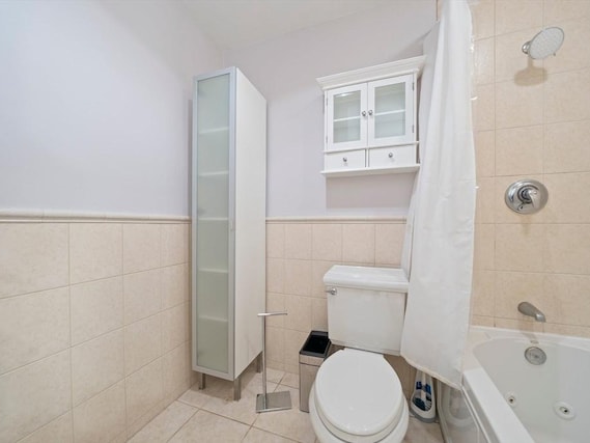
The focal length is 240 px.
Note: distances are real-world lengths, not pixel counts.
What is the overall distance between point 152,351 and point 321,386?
95 cm

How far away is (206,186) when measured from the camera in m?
1.48

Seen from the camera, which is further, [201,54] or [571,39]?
[201,54]

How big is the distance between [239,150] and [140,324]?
1.07m

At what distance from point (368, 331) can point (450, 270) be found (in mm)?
524

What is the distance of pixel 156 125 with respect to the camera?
1.33m

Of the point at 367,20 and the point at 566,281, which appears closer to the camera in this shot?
the point at 566,281

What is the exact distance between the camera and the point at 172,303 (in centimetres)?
143

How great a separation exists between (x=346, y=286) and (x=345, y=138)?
35.4 inches

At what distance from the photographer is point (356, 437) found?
78 cm

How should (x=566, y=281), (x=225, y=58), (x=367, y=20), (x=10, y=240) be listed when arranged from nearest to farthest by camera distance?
(x=10, y=240), (x=566, y=281), (x=367, y=20), (x=225, y=58)

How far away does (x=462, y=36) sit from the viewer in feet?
3.25

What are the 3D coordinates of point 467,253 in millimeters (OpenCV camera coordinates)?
(717, 134, 966)

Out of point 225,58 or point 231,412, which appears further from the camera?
point 225,58

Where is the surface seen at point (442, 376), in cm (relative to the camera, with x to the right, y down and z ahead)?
(63, 66, 100)

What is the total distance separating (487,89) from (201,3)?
5.81 ft

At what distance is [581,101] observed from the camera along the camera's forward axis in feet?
3.75

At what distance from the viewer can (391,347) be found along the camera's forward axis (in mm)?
1211

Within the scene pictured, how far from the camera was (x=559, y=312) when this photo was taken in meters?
1.19

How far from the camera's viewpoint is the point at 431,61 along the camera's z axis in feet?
4.01

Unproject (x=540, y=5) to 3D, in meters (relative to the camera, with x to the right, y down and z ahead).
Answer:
(1.28, -1.12, 1.20)

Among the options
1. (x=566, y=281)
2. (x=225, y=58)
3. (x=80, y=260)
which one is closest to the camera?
(x=80, y=260)

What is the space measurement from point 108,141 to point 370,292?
147 centimetres
